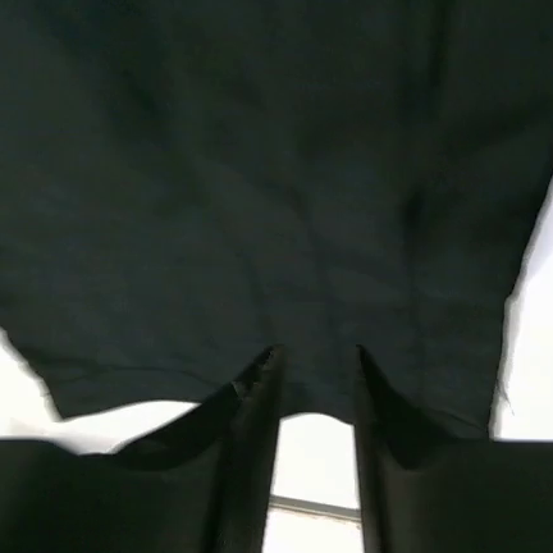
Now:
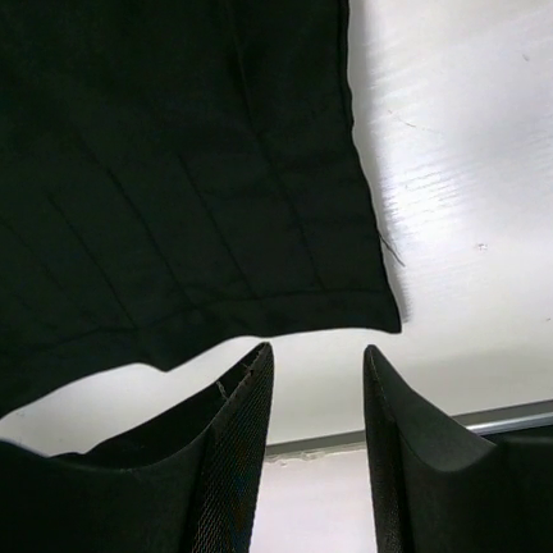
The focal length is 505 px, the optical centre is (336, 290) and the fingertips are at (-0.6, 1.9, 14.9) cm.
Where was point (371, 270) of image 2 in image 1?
[477, 407]
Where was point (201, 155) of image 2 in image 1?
[341, 269]
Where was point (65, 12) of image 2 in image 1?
[253, 119]
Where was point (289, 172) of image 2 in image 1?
[429, 310]
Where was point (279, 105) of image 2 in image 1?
[444, 258]
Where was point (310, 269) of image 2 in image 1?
[415, 388]
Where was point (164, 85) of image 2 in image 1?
[330, 206]
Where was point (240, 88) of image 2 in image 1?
[407, 233]
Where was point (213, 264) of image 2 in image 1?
[318, 356]
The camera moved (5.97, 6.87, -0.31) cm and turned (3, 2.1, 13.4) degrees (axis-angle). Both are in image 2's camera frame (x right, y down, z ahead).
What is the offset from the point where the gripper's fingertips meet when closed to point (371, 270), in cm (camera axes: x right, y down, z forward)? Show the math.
In image 1: (477, 407)
Lens distortion: small
Without the rotation = (477, 407) rotated by (-3, -2.1, -13.4) degrees = (485, 400)
Shift in y = 400 - 270 = 130 px
Pixels from centre = 400 - 290 = 110 px
Depth = (focal length * move down - pixels from centre * move ahead) / shift = (505 * 6.87 - 110 * (-0.31)) / 130 = (3469.35 - (-34.1)) / 130 = 3503.45 / 130 = 26.9 cm
Right of the camera = (x - centre x) * depth / focal length = (371 - 336) * 26.9 / 505 = 1.9 cm
Down from the camera = (y - centre y) * depth / focal length = (270 - 290) * 26.9 / 505 = -1.1 cm
Offset = (right, down, depth) - fingertips = (1.9, -1.1, 26.9) - (-0.6, 1.9, 14.9) = (2.5, -3.0, 12.0) cm
Between the fingers? no
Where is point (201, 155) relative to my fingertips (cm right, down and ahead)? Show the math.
In image 1: (341, 269)
Lens distortion: small
Without the rotation = (341, 269) rotated by (-3, -2.1, -13.4) degrees = (321, 297)
Shift in y = 297 - 155 = 142 px
Pixels from centre = 297 - 290 = 7 px
Depth = (focal length * move down - pixels from centre * move ahead) / shift = (505 * 6.87 - 7 * (-0.31)) / 142 = (3469.35 - (-2.17)) / 142 = 3471.52 / 142 = 24.4 cm
Right of the camera = (x - centre x) * depth / focal length = (201 - 336) * 24.4 / 505 = -6.5 cm
Down from the camera = (y - centre y) * depth / focal length = (155 - 290) * 24.4 / 505 = -6.5 cm
Offset = (right, down, depth) - fingertips = (-6.5, -6.5, 24.4) - (-0.6, 1.9, 14.9) = (-5.9, -8.4, 9.5) cm
Between the fingers? no
